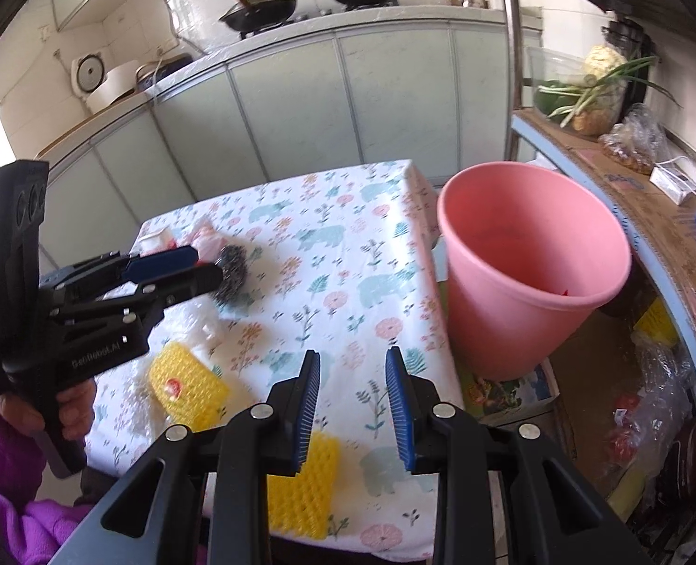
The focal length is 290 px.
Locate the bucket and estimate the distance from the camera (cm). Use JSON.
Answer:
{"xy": [534, 265], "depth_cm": 37.9}

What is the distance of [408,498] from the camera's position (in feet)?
0.46

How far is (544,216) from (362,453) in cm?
36.7

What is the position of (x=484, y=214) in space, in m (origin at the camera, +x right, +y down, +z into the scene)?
(0.186, -0.093, 0.354)

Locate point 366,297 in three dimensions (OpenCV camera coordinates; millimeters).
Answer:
(17, 14, 266)

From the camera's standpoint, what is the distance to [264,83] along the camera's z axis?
80.9cm

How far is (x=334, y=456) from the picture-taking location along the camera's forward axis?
0.17m

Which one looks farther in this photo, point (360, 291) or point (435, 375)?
point (360, 291)

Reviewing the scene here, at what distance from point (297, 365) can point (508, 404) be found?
30.9cm

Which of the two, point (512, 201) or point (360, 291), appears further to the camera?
point (512, 201)

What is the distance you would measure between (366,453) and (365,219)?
257mm

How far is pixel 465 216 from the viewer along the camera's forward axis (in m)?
0.34

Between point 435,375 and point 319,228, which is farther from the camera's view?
point 319,228

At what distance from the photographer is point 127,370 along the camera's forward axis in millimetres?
259

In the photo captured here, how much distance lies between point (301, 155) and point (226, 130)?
0.32m

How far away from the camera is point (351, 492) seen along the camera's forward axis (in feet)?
0.50

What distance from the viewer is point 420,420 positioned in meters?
0.07

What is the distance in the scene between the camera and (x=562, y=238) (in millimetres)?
315
